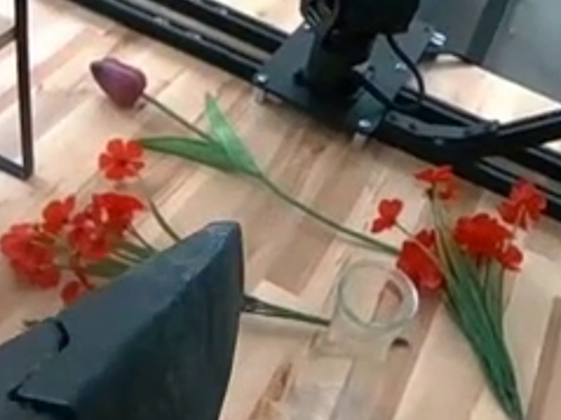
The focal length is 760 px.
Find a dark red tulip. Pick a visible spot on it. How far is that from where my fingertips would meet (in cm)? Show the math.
Where the fingertips would meet: pixel (453, 268), depth ≈ 11.0 cm
Dark red tulip: pixel (116, 80), depth ≈ 66.8 cm
Forward = object depth - fingertip depth = 66.8 - 11.0 = 55.8 cm
Right of the fingertips ≈ -24.5 cm
Down from the fingertips ≈ -6.7 cm
Straight-line distance = √(forward² + right² + down²) = √(55.8² + (-24.5)² + (-6.7)²) = 61.3 cm
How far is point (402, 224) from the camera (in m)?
0.662
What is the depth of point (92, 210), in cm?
53.9
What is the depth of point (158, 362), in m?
0.080
